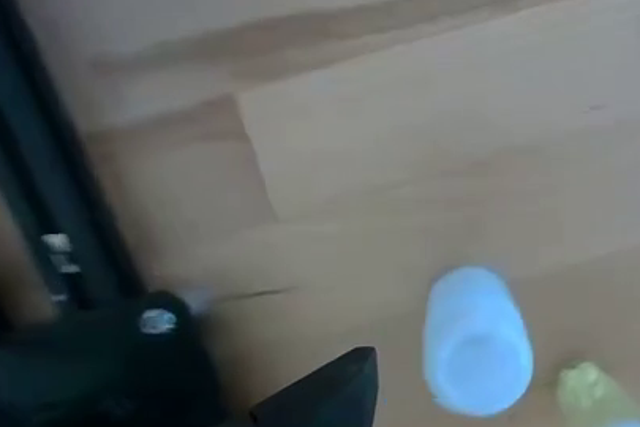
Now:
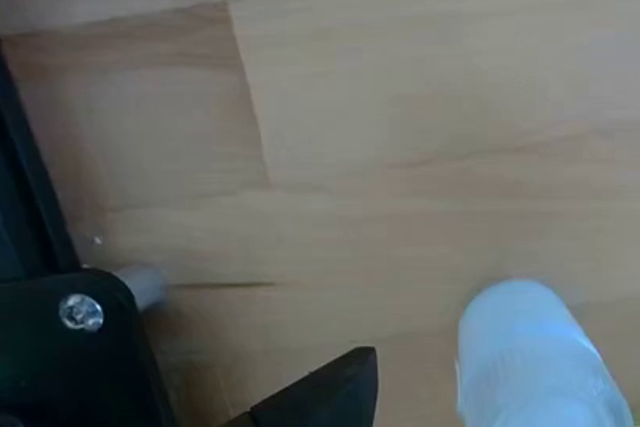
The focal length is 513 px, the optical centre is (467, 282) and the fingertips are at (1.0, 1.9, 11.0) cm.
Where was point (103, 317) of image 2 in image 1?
[174, 322]
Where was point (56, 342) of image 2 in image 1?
[140, 345]
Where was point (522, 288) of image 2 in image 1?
[468, 274]
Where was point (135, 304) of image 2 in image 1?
[192, 314]
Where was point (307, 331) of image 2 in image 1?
[317, 321]
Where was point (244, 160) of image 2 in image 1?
[257, 202]
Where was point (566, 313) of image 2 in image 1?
[504, 286]
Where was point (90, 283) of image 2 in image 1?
[161, 300]
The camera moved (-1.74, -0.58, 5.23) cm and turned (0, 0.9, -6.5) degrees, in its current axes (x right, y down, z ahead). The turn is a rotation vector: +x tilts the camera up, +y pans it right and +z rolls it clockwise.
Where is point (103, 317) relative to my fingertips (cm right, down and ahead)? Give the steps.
Match in image 1: (174, 322)
Lens distortion: small
With the camera's turn undone = (174, 322) rotated by (0, -0.9, 6.5) degrees = (161, 288)
Shift in x = 161 − 103 = 58 px
Pixels from centre = 161 − 467 = -306 px
Depth = (focal length × move right − pixels from centre × move ahead) / shift = (513 × (-1.74) − (-306) × 5.23) / 58 = (-892.62 − (-1600.38)) / 58 = 707.76 / 58 = 12.2 cm
Right of the camera = (x − centre x) × depth / focal length = (103 − 467) × 12.2 / 513 = -8.7 cm
Down from the camera = (y − centre y) × depth / focal length = (317 − 282) × 12.2 / 513 = 0.8 cm
Offset = (right, down, depth) − fingertips = (-8.7, 0.8, 12.2) − (1.0, 1.9, 11.0) = (-9.7, -1.1, 1.2) cm
Would the fingertips close on that exact spot? no
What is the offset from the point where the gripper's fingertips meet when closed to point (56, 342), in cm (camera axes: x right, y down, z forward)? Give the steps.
Match in image 1: (140, 345)
Lens distortion: small
With the camera's turn undone = (140, 345) rotated by (0, -0.9, 6.5) degrees = (123, 307)
Shift in x = 123 − 56 = 67 px
Pixels from centre = 123 − 467 = -344 px
Depth = (focal length × move right − pixels from centre × move ahead) / shift = (513 × (-1.74) − (-344) × 5.23) / 67 = (-892.62 − (-1799.12)) / 67 = 906.5 / 67 = 13.5 cm
Right of the camera ≈ -11.0 cm
Down from the camera ≈ 1.6 cm
Offset = (right, down, depth) − fingertips = (-11.0, 1.6, 13.5) − (1.0, 1.9, 11.0) = (-12.0, -0.3, 2.5) cm
Would the fingertips close on that exact spot? no
